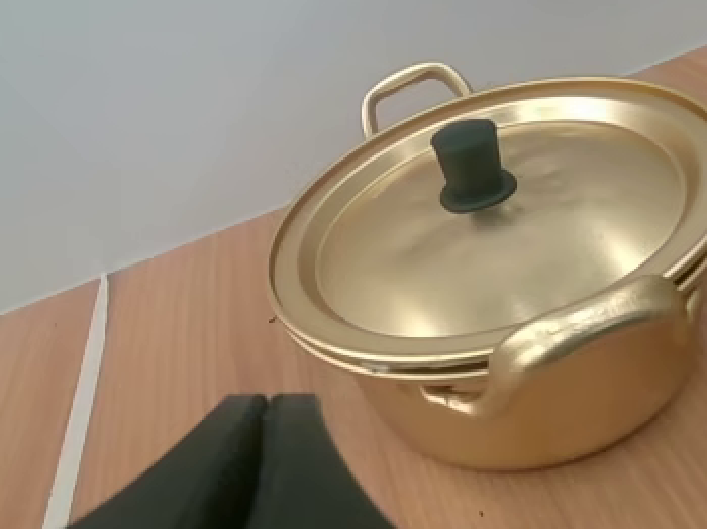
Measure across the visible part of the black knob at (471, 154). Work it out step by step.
Physical size ≈ 3.1 cm
Edge pixels: (466, 119), (481, 209)
Size in the image = √((481 − 466)² + (209 − 119)²) = 91 px
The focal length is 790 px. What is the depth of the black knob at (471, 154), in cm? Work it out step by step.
Distance from the camera = focal length × physical size ÷ size in the image = 790 × 3.1 ÷ 91 = 26.9 cm
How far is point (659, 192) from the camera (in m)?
0.26
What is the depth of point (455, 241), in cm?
26.5
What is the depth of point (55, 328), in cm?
47.4
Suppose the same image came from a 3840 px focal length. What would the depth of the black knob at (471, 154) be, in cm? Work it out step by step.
Distance from the camera = focal length × physical size ÷ size in the image = 3840 × 3.1 ÷ 91 = 130.8 cm
